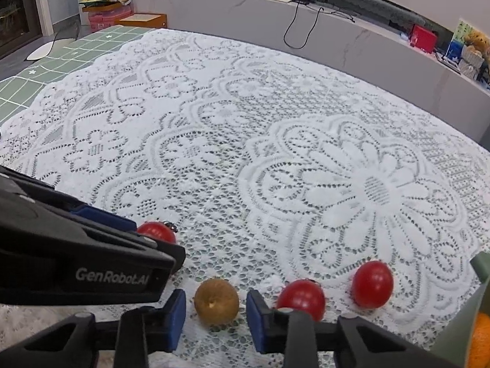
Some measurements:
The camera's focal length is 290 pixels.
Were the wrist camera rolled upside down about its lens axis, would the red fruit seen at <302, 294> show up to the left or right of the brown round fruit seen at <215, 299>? Left
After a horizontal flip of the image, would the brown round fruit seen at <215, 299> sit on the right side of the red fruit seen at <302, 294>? Yes
